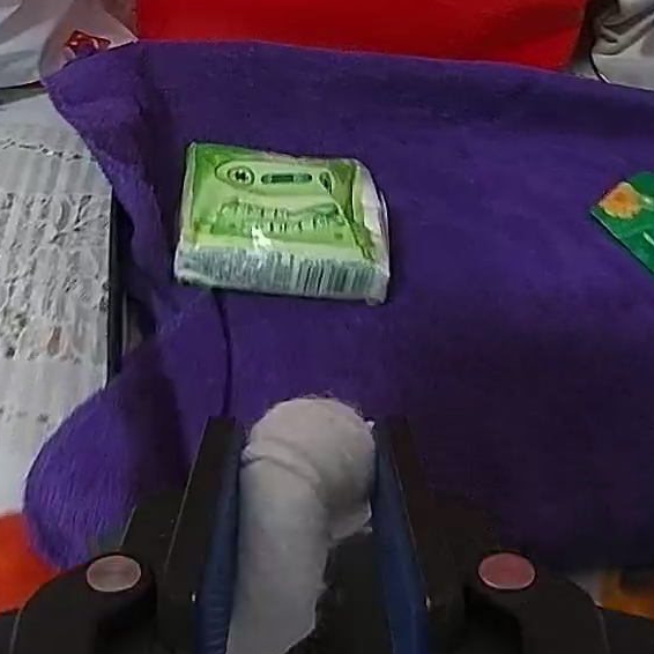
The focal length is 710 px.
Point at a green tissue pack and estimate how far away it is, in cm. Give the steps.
Pixel: (268, 223)
Edge pixels: (181, 211), (386, 235)
Size in pixels = √((386 - 181)² + (235 - 211)²) = 206 px
True size ≈ 7.2 cm
Distance from the camera = focal length × true size / size in pixels = 710 × 7.2 / 206 = 24.8 cm
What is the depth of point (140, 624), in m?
0.071
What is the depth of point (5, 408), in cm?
21.2
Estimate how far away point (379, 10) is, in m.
0.320
